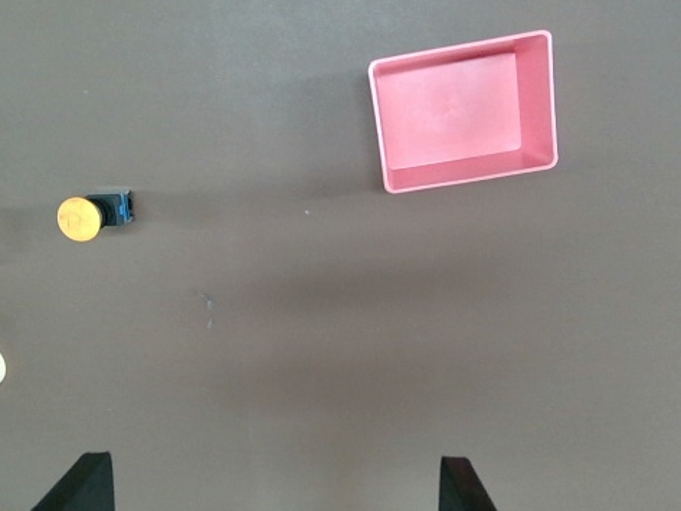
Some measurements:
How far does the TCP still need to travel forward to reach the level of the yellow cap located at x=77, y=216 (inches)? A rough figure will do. roughly 13 inches
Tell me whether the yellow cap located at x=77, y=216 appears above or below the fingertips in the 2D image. above
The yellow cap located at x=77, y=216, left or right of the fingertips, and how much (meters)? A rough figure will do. left by 0.20 meters
